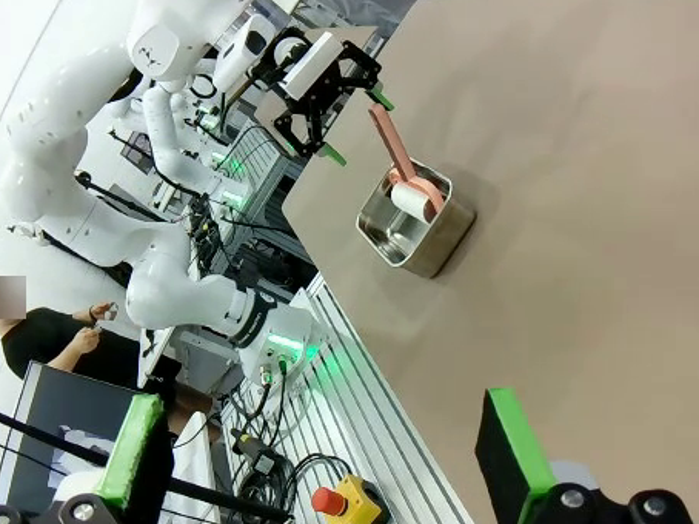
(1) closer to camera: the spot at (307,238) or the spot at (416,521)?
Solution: the spot at (416,521)
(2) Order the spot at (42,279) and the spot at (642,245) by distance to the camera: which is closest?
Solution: the spot at (642,245)
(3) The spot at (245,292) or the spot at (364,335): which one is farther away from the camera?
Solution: the spot at (245,292)
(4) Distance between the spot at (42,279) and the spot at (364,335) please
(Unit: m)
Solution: 4.192 m
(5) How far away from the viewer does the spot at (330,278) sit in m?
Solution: 0.929 m
